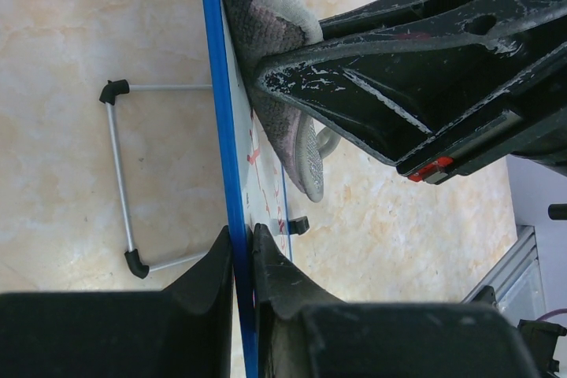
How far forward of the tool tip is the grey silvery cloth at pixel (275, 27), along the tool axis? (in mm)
46 millimetres.
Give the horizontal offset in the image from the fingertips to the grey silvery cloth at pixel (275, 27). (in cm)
Right 1.1 centimetres.
